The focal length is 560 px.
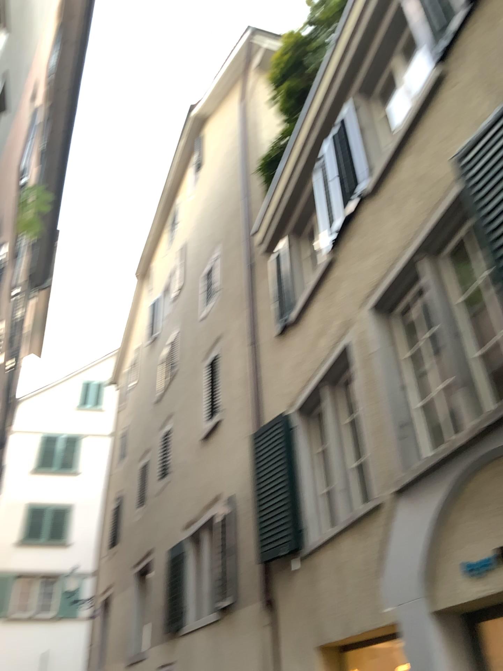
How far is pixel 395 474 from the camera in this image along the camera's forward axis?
445cm

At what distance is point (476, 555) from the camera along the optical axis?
337cm

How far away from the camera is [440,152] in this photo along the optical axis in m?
4.30

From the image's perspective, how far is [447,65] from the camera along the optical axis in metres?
4.43

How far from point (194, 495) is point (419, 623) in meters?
1.80

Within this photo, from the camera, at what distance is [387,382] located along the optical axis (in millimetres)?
4699

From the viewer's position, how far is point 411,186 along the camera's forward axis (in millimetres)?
4703

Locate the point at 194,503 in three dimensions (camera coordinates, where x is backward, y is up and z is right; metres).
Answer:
(-4.08, -1.23, -0.43)

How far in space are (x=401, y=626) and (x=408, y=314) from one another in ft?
7.83

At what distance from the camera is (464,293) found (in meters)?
4.07

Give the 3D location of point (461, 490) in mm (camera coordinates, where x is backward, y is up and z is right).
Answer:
(-3617, -1006, 1343)

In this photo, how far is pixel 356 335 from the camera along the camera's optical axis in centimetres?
500

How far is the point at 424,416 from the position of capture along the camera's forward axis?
172 inches

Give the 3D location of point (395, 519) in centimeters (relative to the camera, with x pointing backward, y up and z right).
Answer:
(-425, -140, 108)
